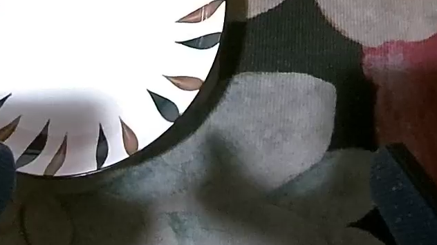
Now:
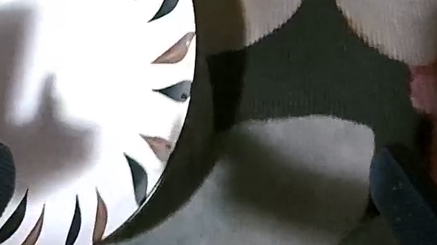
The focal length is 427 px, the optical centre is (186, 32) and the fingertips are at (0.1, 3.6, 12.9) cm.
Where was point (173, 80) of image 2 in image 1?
[194, 35]
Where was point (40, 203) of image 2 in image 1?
[62, 132]
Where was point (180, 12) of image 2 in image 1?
out of view
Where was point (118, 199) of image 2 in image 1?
[146, 125]
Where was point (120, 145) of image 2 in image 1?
[144, 83]
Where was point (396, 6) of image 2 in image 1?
[356, 7]
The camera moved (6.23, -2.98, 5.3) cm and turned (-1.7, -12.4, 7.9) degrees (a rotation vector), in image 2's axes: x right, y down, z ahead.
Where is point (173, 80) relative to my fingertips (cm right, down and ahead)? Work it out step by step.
In image 1: (194, 35)
Lens distortion: small
With the camera's turn undone = (194, 35) rotated by (1.7, 12.4, -7.9) degrees = (287, 15)
Disparity in x = 287 - 173 = 114 px
Pixels from centre = 287 - 186 = 101 px
Depth = (focal length * move right - pixels from centre * move ahead) / disparity = (427 * 6.23 - 101 * 5.3) / 114 = (2660.21 - 535.3) / 114 = 2124.91 / 114 = 18.6 cm
Right of the camera = (x - centre x) * depth / focal length = (173 - 186) * 18.6 / 427 = -0.6 cm
Down from the camera = (y - centre y) * depth / focal length = (80 - 32) * 18.6 / 427 = 2.1 cm
From the fingertips = (right, down, depth) - fingertips = (-0.6, 2.1, 18.6) - (0.1, 3.6, 12.9) = (-0.7, -1.5, 5.7) cm
Is that point where the fingertips would close? no
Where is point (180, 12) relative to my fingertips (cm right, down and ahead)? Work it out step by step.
In image 1: out of view, so can't triangulate
Estimated depth ~ 18.2 cm
Right of the camera = (x - centre x) * depth / focal length = (180 - 186) * 18.2 / 427 = -0.3 cm
Down from the camera = (y - centre y) * depth / focal length = (12 - 32) * 18.2 / 427 = -0.9 cm
From the fingertips = (right, down, depth) - fingertips = (-0.3, -0.9, 18.2) - (0.1, 3.6, 12.9) = (-0.4, -4.5, 5.3) cm
Is that point where the fingertips would close? no
